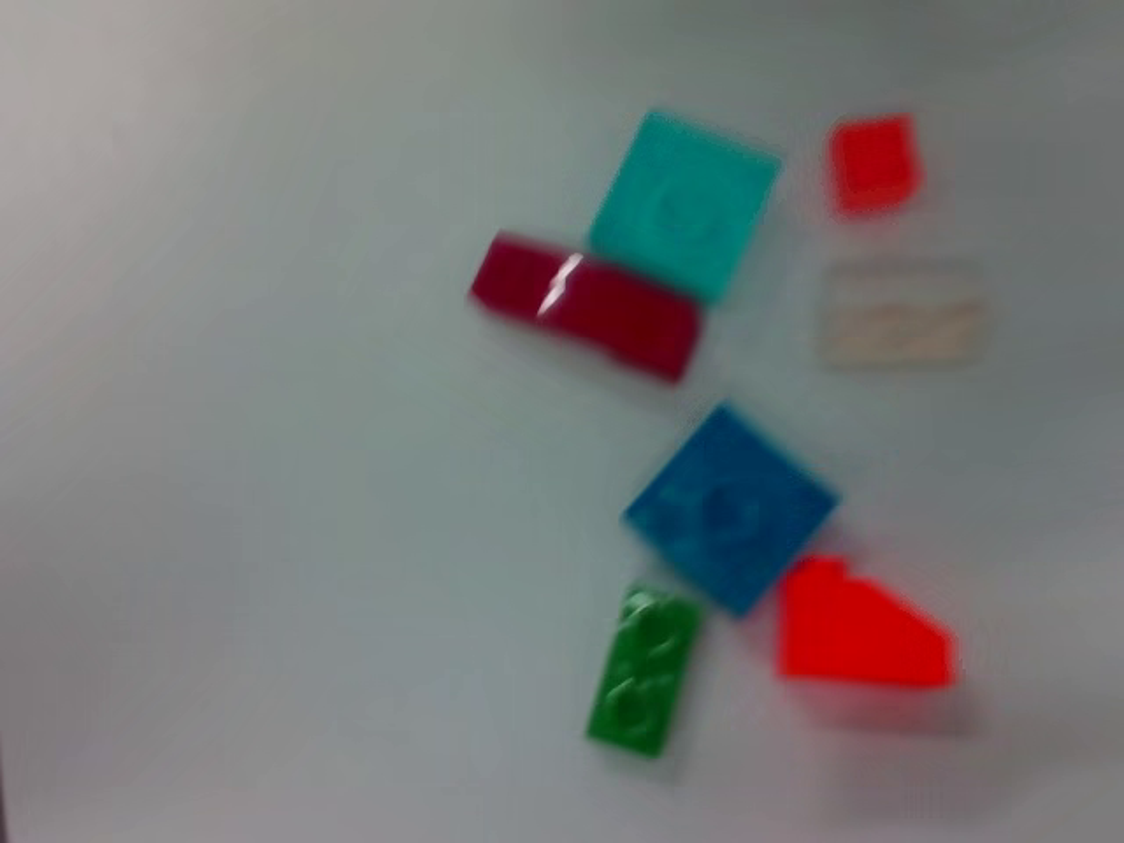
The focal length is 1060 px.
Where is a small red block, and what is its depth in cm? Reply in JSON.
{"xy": [552, 288], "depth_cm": 22.6}
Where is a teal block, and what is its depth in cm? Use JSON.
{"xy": [689, 194], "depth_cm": 22.8}
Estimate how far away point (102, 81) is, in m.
0.253
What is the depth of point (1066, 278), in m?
0.229
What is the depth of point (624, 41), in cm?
24.6
